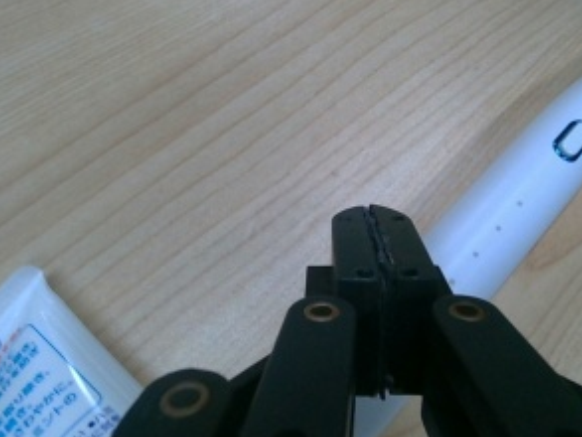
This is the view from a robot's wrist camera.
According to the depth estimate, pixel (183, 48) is 6.4 inches from the camera.
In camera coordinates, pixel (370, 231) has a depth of 3.7 inches.
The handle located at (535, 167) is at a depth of 4.6 inches.
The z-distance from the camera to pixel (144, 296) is 5.1 inches.
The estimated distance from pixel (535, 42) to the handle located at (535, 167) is 3.0 inches.
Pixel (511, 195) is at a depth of 4.5 inches.
